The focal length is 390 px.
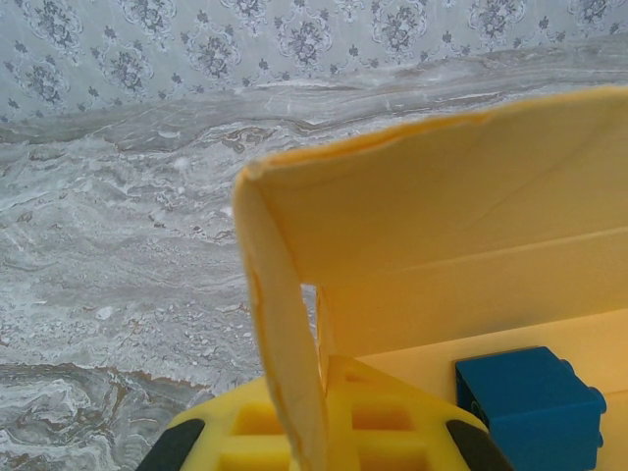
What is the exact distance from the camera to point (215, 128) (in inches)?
16.28

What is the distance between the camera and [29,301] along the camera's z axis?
0.261 meters

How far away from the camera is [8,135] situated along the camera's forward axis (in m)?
0.480

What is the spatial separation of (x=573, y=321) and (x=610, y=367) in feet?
0.102

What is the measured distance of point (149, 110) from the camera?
0.473m

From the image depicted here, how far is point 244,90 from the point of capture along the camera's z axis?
0.476 metres

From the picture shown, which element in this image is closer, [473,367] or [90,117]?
[473,367]

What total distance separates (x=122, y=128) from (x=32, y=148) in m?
0.104

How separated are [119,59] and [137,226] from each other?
0.297 meters

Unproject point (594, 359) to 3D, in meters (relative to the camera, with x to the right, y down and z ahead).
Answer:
(0.113, 0.051, 0.156)

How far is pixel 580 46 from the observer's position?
434mm

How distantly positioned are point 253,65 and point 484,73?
0.904 feet

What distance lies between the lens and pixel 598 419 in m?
0.130

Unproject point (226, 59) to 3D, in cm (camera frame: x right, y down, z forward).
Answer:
(-11.7, -22.3, 48.3)

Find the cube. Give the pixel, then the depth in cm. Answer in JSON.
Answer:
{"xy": [529, 402], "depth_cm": 13.2}

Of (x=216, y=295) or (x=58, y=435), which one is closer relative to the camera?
(x=58, y=435)

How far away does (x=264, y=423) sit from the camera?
0.070 metres

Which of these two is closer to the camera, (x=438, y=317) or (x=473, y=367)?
(x=438, y=317)
